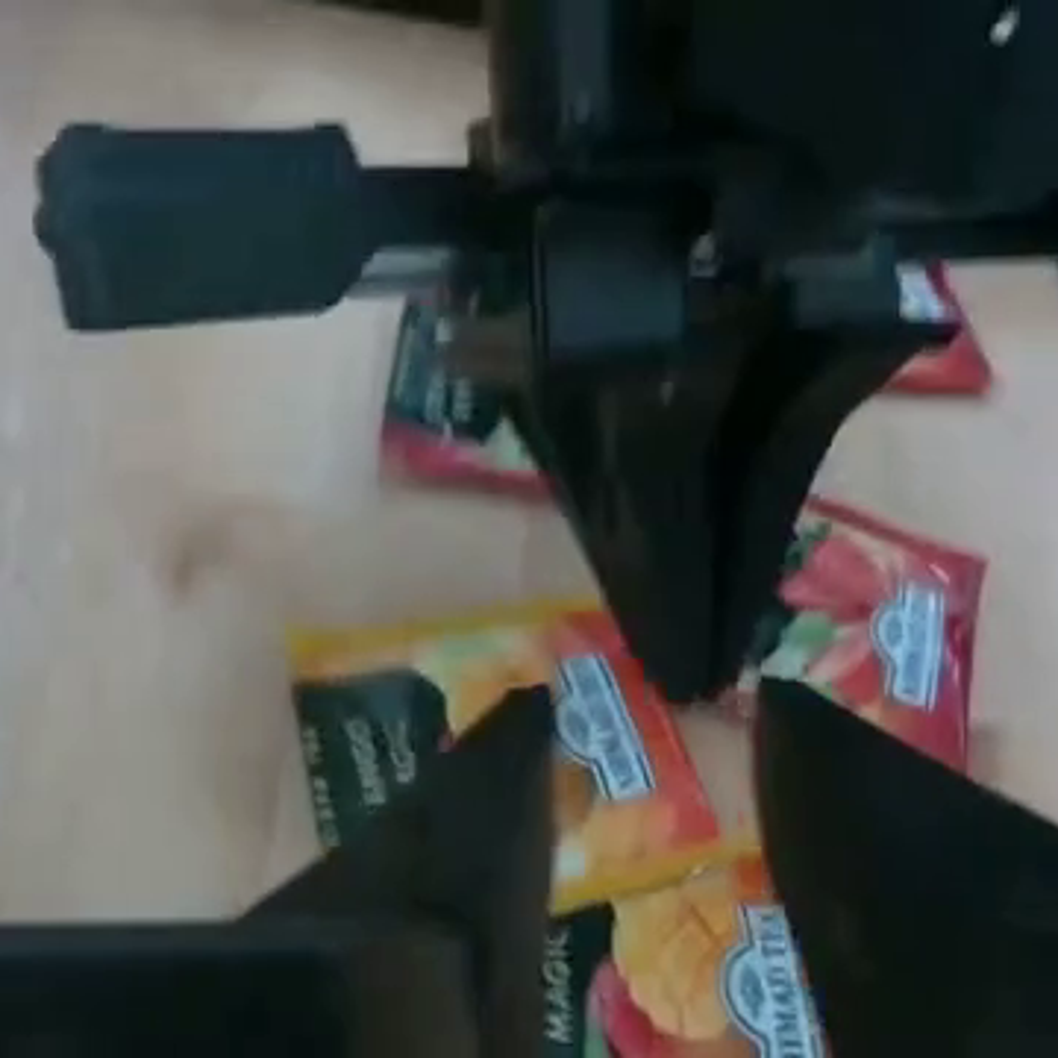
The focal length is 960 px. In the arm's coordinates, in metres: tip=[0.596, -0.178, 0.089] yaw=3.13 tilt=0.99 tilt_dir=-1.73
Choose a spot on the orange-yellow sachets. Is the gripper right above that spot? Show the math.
Orange-yellow sachets: at (586, 812)
Going straight down, the gripper lands at: (511, 903)
Offset right in the picture: about 0.013 m
Offset up in the picture: about 0.015 m
Picture right, in the arm's axes = (cos(yaw), sin(yaw)) = (cos(3.13), sin(3.13)) = (-1.000, 0.012)
Picture up, in the arm's axes = (-sin(yaw), cos(yaw)) = (-0.012, -1.000)
Move = offset right * picture right + offset up * picture up = 0.013 * (-1.000, 0.012) + 0.015 * (-0.012, -1.000) = (-0.013, -0.015) m
New position = tip + move = (0.596, -0.178) + (-0.013, -0.015) = (0.583, -0.193) m
Length of the move = sqrt((-0.013)^2 + (-0.015)^2) = 0.01985 m
Lined up (within 0.02 m)? 0.01985 < 0.02, so yes
